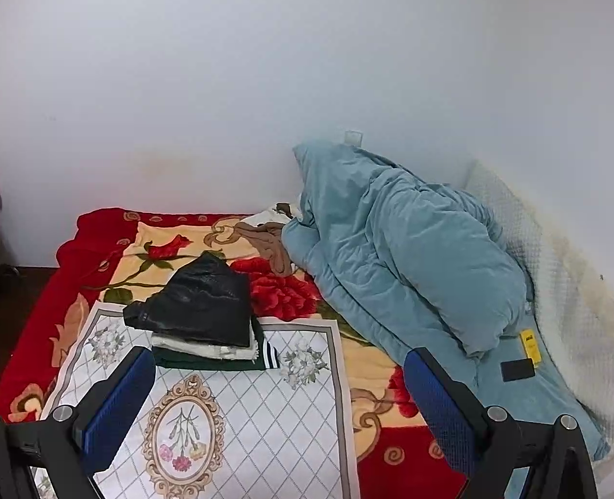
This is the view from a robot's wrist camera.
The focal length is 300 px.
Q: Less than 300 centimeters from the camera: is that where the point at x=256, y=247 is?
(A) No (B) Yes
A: B
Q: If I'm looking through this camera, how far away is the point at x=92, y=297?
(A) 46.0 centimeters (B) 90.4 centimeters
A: B
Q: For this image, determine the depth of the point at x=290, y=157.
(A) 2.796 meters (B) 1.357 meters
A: B
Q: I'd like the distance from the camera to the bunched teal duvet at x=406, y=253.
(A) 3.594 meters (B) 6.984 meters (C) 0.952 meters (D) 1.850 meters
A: C
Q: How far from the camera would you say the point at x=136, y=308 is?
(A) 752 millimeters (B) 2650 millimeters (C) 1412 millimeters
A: A
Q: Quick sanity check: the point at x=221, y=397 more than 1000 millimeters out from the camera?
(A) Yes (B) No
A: B
